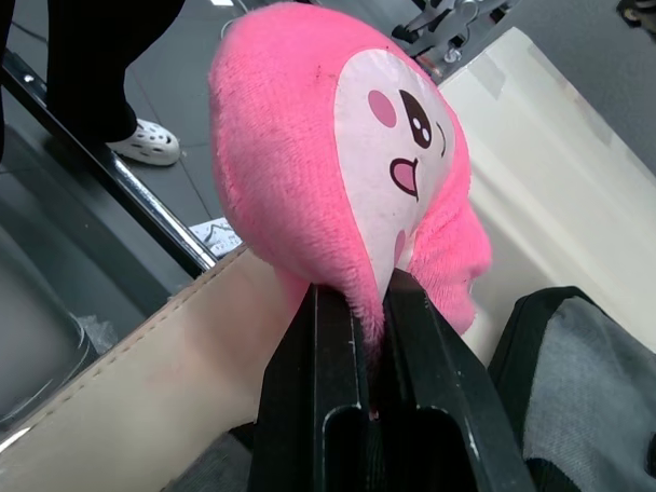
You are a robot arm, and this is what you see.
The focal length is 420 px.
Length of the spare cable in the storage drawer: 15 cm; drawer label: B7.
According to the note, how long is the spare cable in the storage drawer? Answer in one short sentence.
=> The note says the spare cable is 15 cm long.
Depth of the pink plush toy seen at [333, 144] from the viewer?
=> I'd say 7.9 centimeters.
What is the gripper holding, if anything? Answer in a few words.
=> A plush toy with a smiling face
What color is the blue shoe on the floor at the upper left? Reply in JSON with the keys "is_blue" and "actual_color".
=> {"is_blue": false, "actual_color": "white"}
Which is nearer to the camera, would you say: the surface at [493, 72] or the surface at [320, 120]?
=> Going with the surface at [320, 120].
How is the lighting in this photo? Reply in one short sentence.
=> The scene is evenly lit and bright enough to see things clearly.
